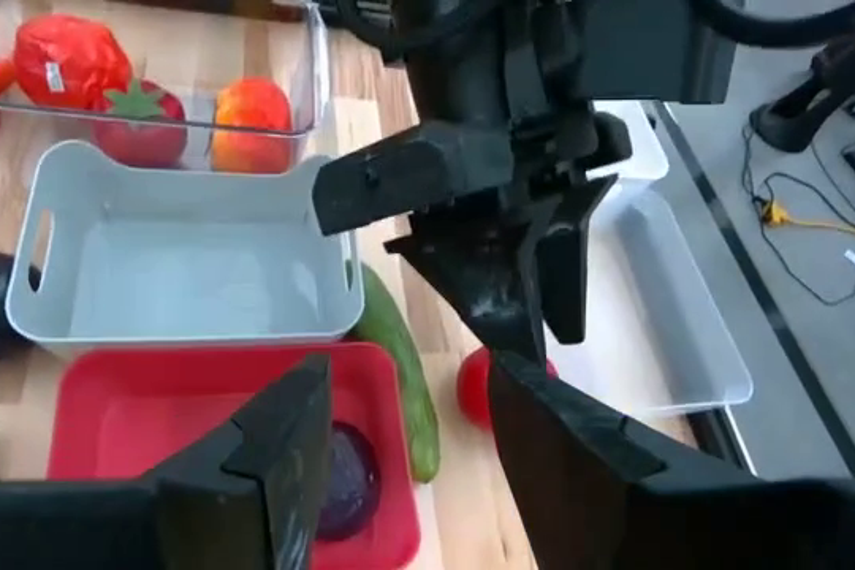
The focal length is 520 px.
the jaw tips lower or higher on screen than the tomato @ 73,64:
lower
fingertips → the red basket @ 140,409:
278 millimeters
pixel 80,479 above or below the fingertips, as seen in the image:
below
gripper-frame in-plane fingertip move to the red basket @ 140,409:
156 millimeters to the left, 135 millimeters down
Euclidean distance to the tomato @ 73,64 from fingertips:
351 millimeters
